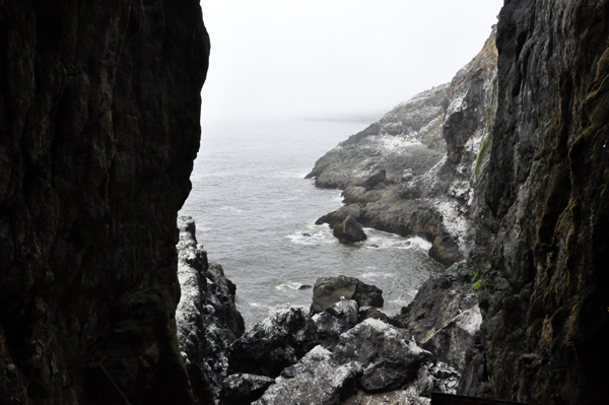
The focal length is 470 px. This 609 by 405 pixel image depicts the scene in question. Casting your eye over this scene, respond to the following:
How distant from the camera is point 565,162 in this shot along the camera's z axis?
1069 cm

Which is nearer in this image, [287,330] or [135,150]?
[135,150]

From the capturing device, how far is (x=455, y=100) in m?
54.4

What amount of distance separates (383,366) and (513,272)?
8613 mm

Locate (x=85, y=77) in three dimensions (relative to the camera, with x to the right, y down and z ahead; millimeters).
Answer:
(-4152, -2370, 8992)

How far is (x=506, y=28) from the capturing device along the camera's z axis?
17.3 m

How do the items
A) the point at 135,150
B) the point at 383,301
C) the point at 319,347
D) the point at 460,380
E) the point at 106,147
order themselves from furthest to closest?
1. the point at 383,301
2. the point at 319,347
3. the point at 460,380
4. the point at 135,150
5. the point at 106,147

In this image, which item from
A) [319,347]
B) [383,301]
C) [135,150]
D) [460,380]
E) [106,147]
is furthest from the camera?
[383,301]

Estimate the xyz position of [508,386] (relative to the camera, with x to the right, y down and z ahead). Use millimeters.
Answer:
(5256, 4745, 12234)

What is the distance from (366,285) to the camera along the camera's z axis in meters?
36.5

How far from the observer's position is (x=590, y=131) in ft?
29.2

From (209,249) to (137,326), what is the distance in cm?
3949

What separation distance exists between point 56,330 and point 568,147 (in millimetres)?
11454

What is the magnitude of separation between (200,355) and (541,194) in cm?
1471

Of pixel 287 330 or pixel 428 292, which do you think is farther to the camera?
pixel 428 292

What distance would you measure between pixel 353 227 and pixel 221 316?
2603 centimetres

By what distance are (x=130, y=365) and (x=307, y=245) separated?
131 ft

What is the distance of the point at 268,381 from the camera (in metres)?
19.3

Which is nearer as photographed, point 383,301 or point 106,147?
point 106,147

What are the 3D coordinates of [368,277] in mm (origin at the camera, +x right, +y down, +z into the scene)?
(5655, 6590, 41562)

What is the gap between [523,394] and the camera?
1111cm

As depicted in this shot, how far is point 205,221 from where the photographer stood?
6366 centimetres

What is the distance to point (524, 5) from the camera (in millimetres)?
16141
